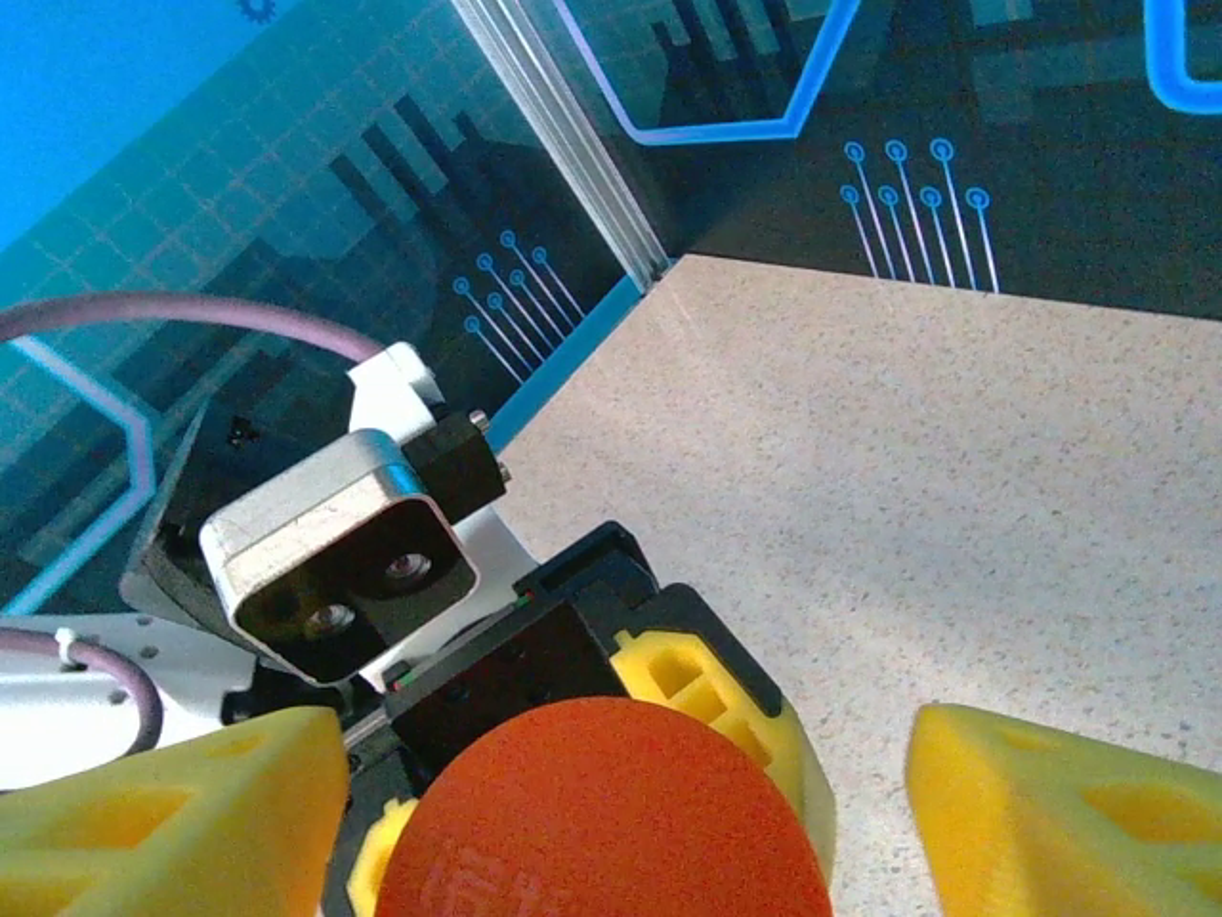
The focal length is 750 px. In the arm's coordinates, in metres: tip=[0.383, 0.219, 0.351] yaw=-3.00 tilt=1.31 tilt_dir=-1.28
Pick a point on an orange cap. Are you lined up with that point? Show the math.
Orange cap: at (596, 807)
Spot straight below the gripper: (624, 743)
Offset right in the image ≈ 0.000 m
Offset up in the image ≈ -0.010 m
Image right, in the arm's axes = (cos(yaw), sin(yaw)) = (cos(-3.00), sin(-3.00)) = (-0.990, -0.141)
Image up, in the arm's axes = (-sin(yaw), cos(yaw)) = (0.141, -0.990)
Move = offset right × image right + offset up × image up = 0.000 × (-0.990, -0.141) + (-0.010) × (0.141, -0.990) = (-0.001, 0.010) m
New position = tip + move = (0.383, 0.219) + (-0.001, 0.010) = (0.382, 0.229) m
Length of the move = √((-0.001)² + 0.010²) = 0.010 m
Lined up (within 0.02 m)? 0.010 < 0.02, so yes
